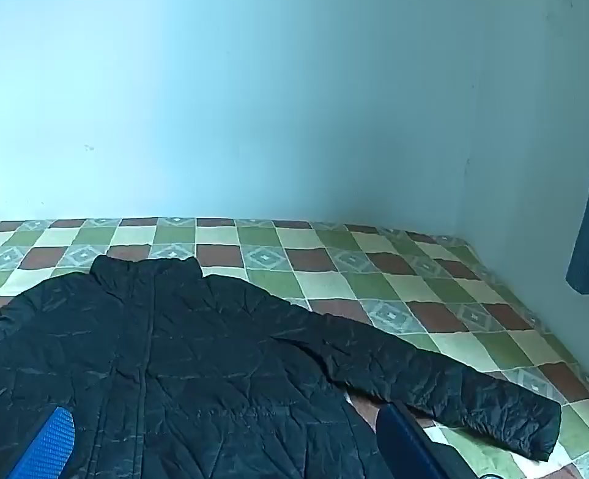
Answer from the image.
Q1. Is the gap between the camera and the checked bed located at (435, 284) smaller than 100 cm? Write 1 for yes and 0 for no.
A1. 1

